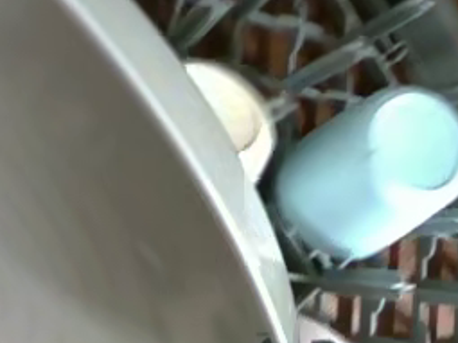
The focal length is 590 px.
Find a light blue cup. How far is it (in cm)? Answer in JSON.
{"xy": [379, 167], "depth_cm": 24.5}
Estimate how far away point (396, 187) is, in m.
0.245
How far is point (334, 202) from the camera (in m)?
0.279
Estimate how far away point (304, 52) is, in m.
0.373
